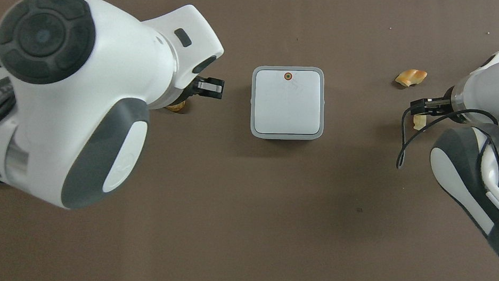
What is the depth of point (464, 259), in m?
0.829
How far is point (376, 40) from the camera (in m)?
0.903
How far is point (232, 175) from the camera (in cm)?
85.8
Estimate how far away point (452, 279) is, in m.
0.828
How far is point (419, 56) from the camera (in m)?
0.900
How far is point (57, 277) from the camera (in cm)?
81.3
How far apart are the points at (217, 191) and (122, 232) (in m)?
0.227
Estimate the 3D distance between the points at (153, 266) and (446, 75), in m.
0.818
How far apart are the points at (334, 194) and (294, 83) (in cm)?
28.2
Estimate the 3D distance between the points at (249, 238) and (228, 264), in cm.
7.2
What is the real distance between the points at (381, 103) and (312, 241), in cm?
36.3
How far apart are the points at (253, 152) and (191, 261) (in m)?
0.278
